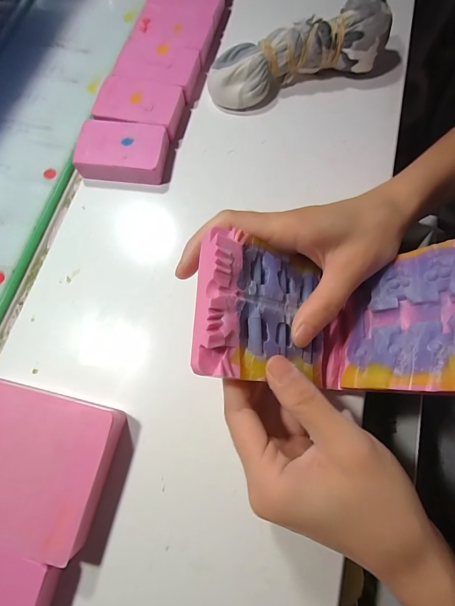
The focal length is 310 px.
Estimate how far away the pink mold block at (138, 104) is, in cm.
27.3
